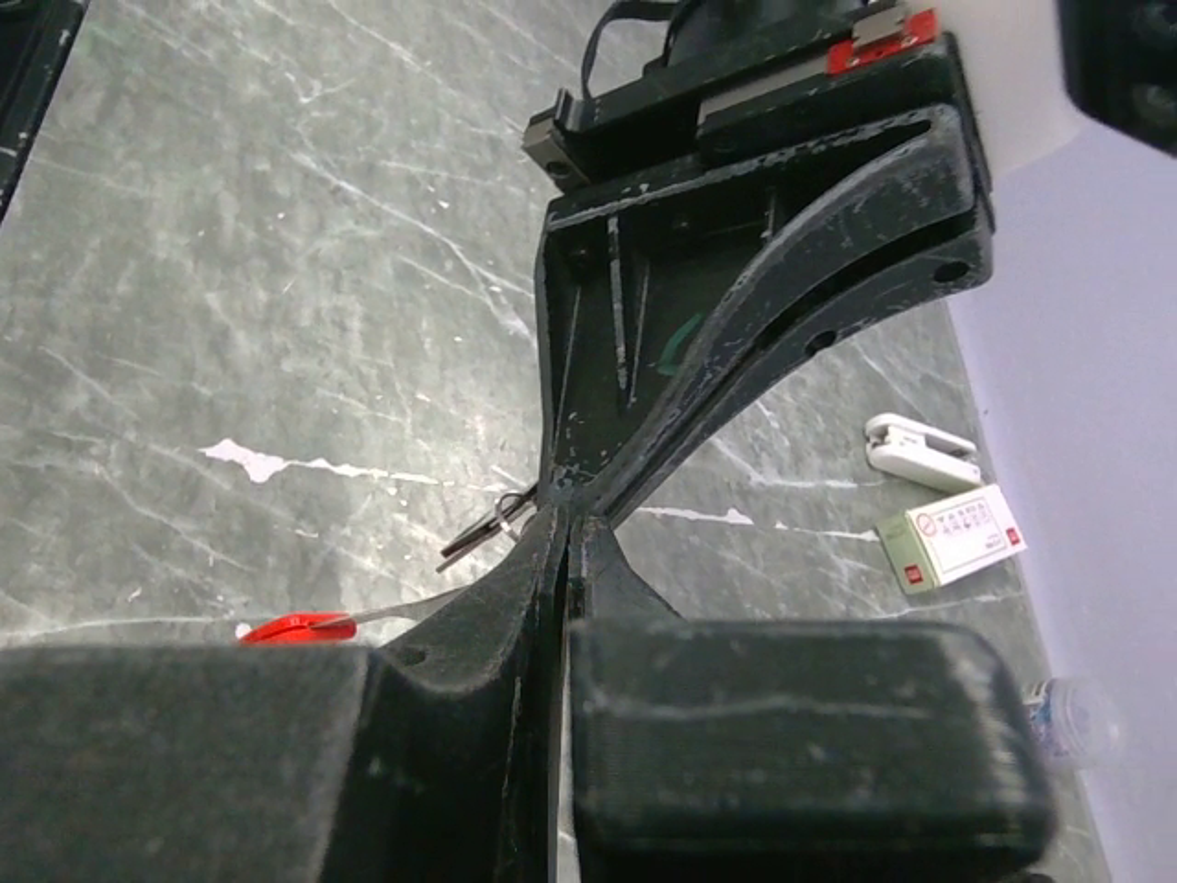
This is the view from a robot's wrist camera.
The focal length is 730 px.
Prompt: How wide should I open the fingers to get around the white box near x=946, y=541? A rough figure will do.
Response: 2 in.

